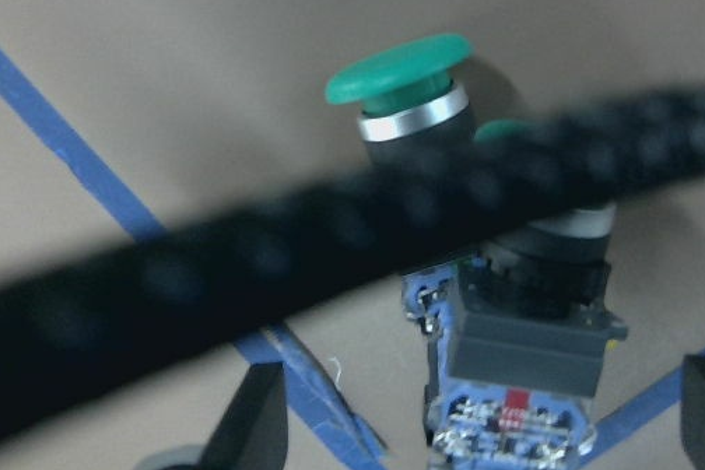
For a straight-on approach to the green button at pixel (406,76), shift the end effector 2 centimetres left and 7 centimetres up.
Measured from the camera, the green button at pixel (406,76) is 16 centimetres away.
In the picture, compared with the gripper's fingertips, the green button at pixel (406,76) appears higher.
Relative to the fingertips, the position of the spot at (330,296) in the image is higher.
